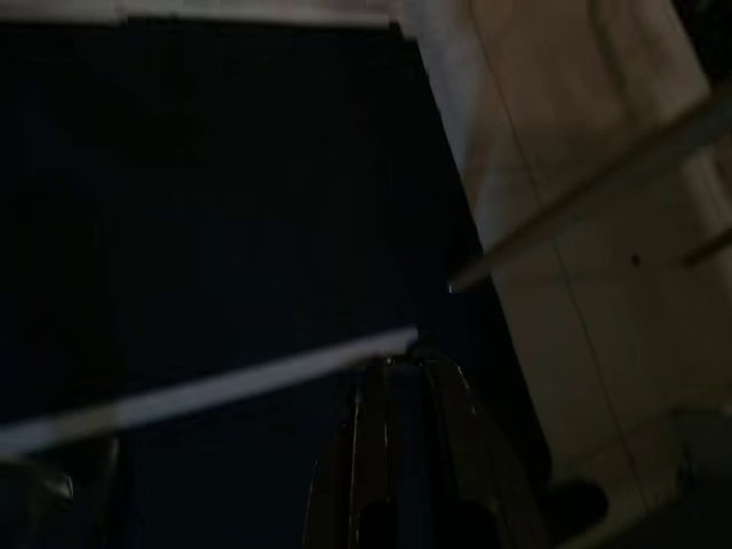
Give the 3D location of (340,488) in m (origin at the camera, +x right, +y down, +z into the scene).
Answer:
(-0.004, 0.033, 0.070)

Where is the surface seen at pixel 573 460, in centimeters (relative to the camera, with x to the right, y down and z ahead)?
(37.0, 34.1, 82.6)

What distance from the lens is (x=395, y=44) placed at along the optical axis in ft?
2.92

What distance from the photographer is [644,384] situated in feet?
3.05

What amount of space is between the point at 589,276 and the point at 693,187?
0.46 m

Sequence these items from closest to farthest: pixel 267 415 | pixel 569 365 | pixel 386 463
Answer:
pixel 386 463, pixel 267 415, pixel 569 365

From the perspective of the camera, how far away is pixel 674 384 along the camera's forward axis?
3.149 feet

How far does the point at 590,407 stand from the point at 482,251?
1.186ft

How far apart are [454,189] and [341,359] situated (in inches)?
14.93

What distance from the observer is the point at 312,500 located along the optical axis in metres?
0.07

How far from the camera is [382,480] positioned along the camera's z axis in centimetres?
7.0

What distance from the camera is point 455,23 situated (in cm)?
97.1

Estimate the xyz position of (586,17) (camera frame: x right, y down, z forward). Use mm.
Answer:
(540, -620, 1137)

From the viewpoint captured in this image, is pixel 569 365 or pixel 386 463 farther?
pixel 569 365

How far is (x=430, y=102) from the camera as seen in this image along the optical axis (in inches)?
34.80

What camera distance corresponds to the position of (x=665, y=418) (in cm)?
93.1

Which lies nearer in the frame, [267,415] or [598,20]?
[267,415]

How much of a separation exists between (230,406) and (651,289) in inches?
35.00

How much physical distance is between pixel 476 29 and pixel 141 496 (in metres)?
1.03

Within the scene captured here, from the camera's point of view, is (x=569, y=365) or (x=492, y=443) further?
(x=569, y=365)

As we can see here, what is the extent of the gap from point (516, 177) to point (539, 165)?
7.2 cm

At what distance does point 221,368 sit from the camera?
0.63 meters

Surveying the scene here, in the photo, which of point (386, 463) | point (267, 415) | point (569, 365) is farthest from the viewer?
point (569, 365)
